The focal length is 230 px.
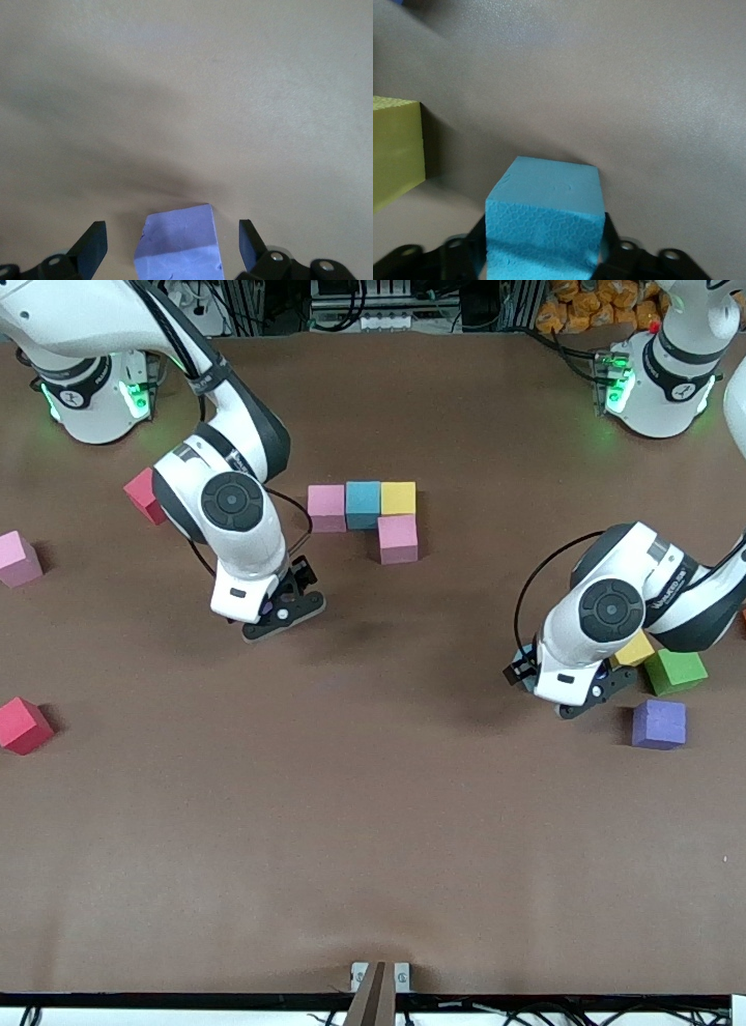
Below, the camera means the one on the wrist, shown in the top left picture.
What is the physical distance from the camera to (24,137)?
7.72 inches

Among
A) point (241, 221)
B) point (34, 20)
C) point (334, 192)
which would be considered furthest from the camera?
point (334, 192)

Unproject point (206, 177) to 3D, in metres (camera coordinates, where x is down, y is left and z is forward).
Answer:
(0.032, -0.017, 0.202)

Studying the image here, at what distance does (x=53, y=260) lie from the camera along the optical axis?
102mm

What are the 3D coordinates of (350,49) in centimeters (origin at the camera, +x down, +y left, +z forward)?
(-7.4, -13.2, 18.1)

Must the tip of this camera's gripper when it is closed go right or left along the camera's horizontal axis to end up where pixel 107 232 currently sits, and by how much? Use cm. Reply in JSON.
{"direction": "left", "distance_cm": 6.5}

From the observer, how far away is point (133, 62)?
0.601 ft

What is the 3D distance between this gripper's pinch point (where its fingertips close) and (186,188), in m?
0.044

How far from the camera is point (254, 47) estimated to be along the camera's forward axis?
0.181 m

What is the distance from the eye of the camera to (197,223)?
17.6 cm

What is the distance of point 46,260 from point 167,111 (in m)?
0.128

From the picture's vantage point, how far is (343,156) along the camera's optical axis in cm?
19.8

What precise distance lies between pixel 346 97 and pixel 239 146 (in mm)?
98

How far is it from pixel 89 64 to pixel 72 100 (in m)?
0.033

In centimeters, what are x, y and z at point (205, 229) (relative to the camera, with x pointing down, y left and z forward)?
(6.5, -1.2, 16.6)

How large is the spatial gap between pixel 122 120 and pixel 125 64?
4.6cm

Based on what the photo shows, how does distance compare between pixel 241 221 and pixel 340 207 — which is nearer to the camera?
pixel 241 221

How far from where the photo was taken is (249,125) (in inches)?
7.59

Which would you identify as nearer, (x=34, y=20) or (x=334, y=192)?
(x=34, y=20)

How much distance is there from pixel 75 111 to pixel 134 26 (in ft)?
0.282

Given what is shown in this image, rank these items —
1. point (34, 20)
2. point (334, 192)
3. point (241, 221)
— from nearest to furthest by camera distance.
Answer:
point (241, 221) < point (34, 20) < point (334, 192)

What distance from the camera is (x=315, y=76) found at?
185mm

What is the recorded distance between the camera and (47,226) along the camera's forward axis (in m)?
0.212

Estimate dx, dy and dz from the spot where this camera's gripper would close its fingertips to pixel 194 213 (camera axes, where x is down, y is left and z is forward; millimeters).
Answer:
(3, -17, 29)

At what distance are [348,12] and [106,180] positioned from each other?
0.243 meters

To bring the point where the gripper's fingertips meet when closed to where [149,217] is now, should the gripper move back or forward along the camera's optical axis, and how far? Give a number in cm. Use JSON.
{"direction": "forward", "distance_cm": 3.9}

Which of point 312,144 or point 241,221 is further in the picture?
point 312,144
